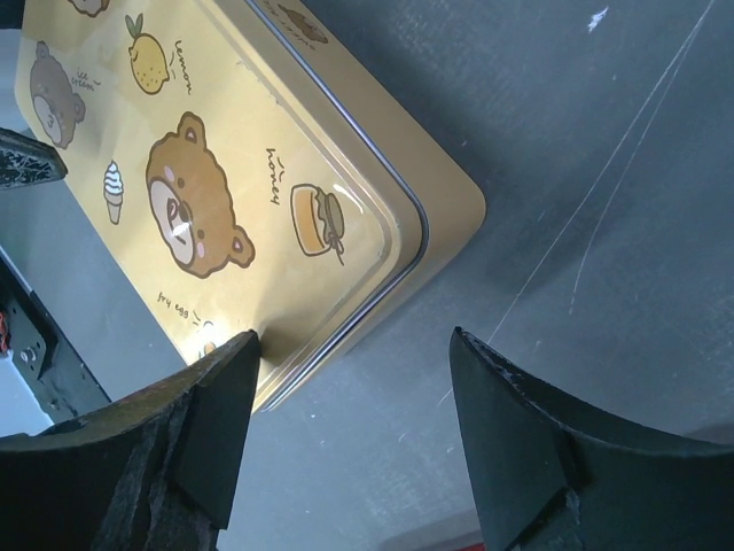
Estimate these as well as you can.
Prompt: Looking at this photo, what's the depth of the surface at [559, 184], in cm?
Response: The depth is 15 centimetres.

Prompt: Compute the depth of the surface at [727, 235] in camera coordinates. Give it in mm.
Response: Close to 127 millimetres.

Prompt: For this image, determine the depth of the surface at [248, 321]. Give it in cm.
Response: It's 15 centimetres away.

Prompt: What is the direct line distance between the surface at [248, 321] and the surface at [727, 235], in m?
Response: 0.15 metres

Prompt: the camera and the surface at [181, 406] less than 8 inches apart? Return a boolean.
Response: true

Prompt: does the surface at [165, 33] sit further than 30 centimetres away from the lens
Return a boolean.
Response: false

